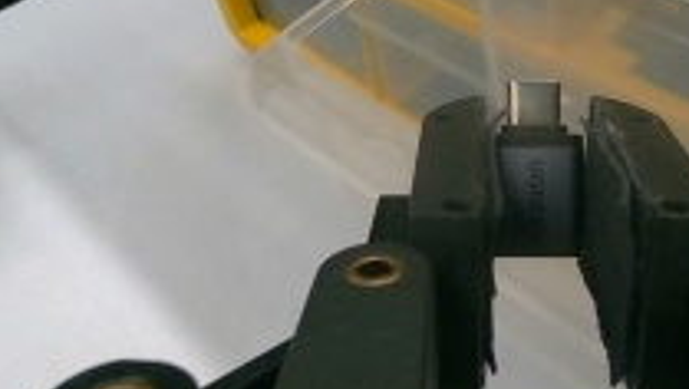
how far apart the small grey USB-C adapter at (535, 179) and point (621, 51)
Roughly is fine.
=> 4 in
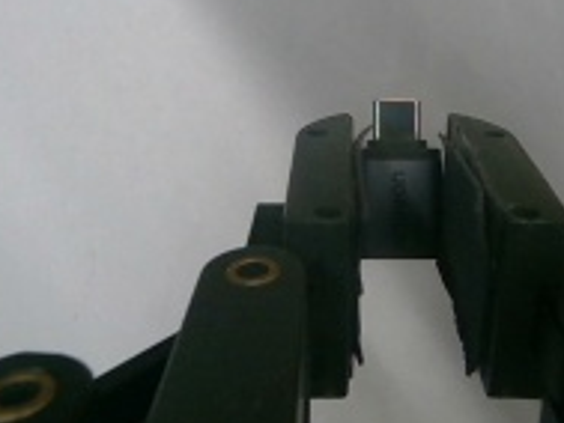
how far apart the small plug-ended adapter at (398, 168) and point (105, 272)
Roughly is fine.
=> 3 in
